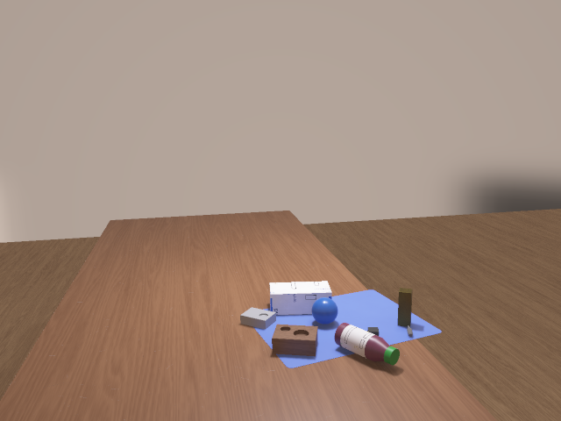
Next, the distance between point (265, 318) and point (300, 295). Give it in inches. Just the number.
4

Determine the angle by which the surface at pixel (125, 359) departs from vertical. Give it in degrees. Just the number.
90

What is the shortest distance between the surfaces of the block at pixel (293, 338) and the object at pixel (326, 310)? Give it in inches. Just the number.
2

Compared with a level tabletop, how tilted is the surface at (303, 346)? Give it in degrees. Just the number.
90

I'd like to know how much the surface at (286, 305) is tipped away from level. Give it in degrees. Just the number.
90

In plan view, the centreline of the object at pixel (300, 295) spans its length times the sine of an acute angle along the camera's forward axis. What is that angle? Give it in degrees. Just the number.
3

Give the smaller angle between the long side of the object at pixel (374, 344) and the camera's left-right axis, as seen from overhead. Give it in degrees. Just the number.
48

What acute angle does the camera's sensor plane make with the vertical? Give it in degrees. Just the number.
12

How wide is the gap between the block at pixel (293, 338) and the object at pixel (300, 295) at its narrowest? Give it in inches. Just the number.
4

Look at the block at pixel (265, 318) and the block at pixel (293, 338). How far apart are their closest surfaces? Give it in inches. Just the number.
2

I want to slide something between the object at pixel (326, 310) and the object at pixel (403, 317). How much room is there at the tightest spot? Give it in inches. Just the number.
5

